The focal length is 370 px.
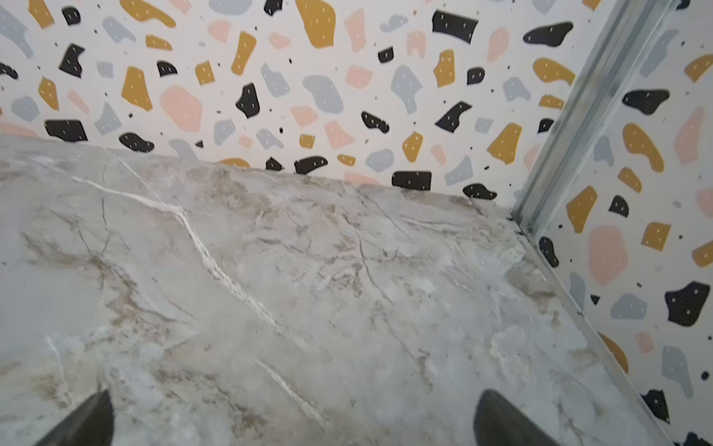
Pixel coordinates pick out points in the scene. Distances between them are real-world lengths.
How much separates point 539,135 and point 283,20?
0.362 meters

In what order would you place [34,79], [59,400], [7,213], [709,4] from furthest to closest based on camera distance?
[34,79] > [709,4] > [7,213] > [59,400]

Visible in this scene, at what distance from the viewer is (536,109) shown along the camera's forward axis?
0.510 metres

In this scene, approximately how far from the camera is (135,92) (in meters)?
0.444

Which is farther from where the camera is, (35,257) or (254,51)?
(254,51)

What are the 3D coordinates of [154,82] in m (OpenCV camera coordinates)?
(-0.266, -0.173, 0.440)

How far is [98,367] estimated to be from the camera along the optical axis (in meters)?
0.243

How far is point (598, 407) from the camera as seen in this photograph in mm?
329

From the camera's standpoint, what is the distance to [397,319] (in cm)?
34.8

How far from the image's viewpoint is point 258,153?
1.673 ft

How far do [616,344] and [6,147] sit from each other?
754 mm

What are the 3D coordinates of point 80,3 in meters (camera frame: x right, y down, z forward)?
(-0.329, -0.247, 0.379)

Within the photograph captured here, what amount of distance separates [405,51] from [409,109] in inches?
2.75

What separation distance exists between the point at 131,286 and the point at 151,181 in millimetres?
165

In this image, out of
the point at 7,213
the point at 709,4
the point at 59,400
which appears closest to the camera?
the point at 59,400

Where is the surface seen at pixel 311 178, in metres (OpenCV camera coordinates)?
(-0.066, -0.058, 0.506)

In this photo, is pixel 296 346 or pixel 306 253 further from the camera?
pixel 306 253

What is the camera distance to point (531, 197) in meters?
0.561

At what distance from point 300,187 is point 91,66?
31.0cm

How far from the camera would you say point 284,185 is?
0.478 m

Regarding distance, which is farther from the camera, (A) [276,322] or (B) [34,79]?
(B) [34,79]

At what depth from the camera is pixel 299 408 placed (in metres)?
0.262

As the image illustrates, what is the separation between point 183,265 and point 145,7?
0.978 ft
